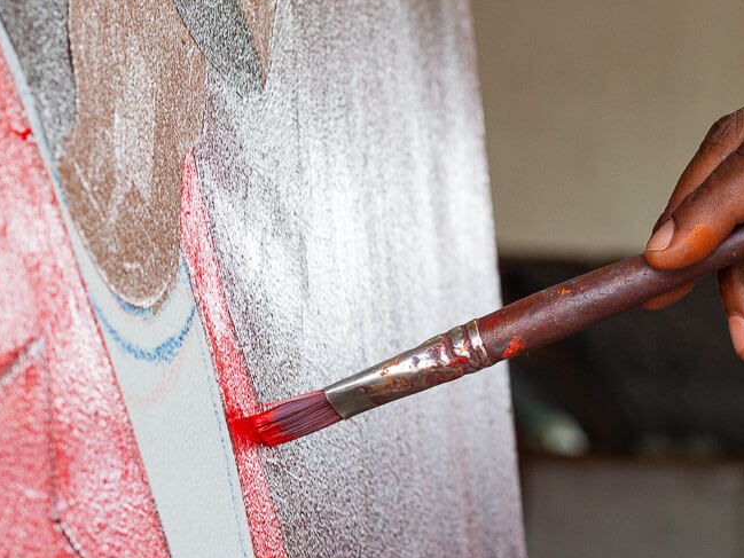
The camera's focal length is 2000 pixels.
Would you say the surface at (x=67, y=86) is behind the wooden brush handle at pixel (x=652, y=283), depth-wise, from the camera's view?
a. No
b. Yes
a. No
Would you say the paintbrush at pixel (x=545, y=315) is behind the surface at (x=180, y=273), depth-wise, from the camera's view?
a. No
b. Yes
b. Yes
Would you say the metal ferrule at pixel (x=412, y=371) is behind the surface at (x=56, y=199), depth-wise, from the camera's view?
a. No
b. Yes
b. Yes
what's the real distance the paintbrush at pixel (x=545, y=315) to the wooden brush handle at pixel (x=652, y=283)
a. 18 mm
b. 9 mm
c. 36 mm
c. 36 mm
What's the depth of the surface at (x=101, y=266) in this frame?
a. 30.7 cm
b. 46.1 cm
b. 46.1 cm
